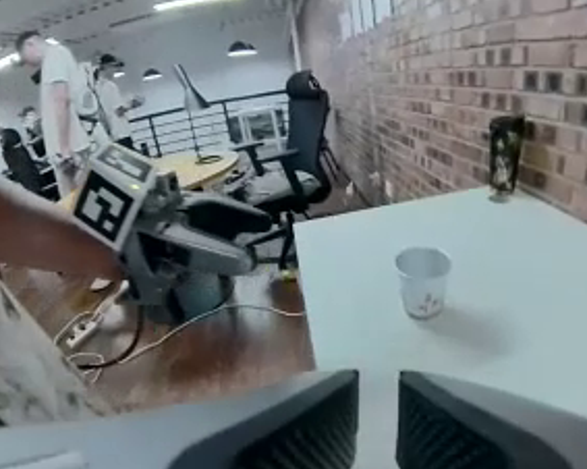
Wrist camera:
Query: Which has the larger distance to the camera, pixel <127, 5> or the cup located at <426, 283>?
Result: The farther one is pixel <127, 5>.
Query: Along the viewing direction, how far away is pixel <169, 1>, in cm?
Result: 388.2 cm.
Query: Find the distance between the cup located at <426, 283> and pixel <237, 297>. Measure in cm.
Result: The distance is about 163.8 cm.
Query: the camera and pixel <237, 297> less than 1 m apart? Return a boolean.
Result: false
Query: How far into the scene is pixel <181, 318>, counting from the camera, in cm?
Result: It's roughly 181.5 cm from the lens.
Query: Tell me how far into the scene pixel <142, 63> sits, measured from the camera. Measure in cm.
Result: Roughly 436.3 cm from the viewpoint.
